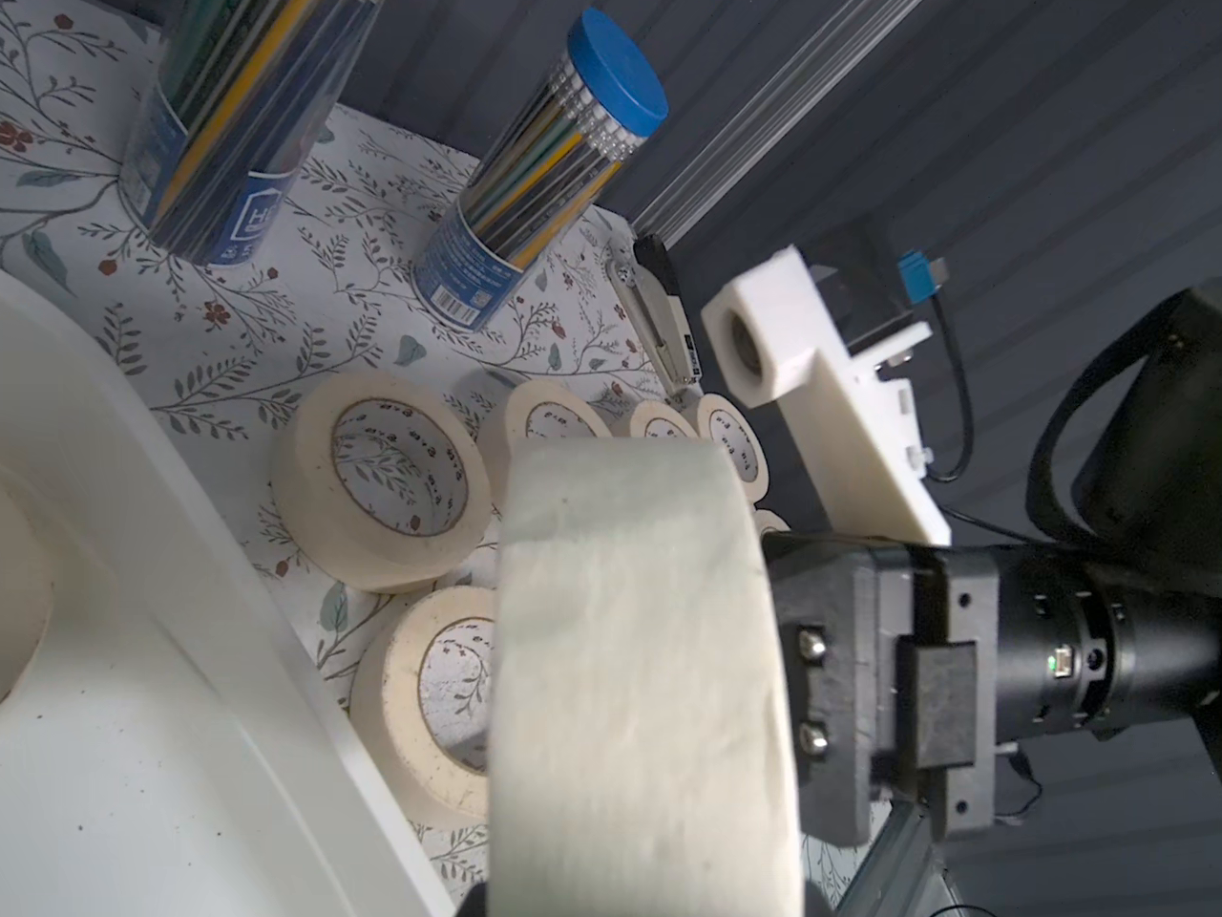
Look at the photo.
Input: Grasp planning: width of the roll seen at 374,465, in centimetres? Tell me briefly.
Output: Roughly 11.3cm.
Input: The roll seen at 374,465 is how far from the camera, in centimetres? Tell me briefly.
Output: I'd say 38.5cm.
